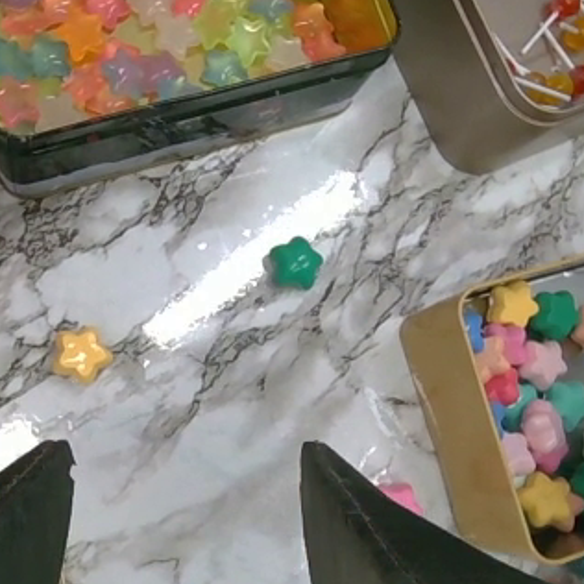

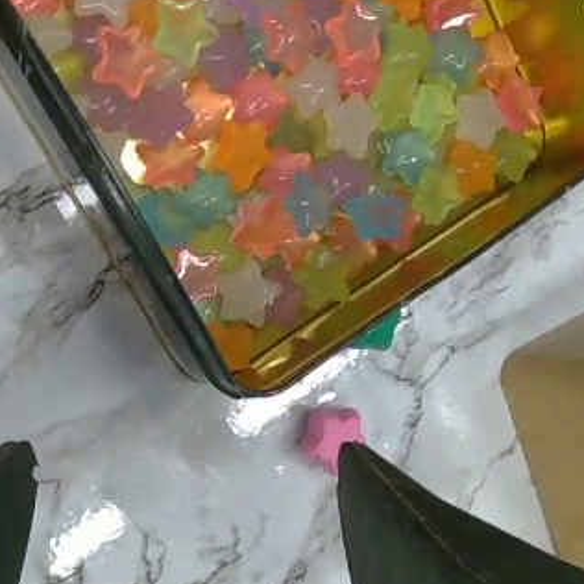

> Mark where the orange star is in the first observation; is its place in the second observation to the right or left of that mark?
Right.
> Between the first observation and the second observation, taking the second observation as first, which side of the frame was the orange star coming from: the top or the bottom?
The top.
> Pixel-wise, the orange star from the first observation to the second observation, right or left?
Right.
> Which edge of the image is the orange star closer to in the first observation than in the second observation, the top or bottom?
Bottom.
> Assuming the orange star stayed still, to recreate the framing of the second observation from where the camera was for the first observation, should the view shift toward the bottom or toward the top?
Toward the bottom.
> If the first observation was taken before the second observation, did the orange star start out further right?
No.
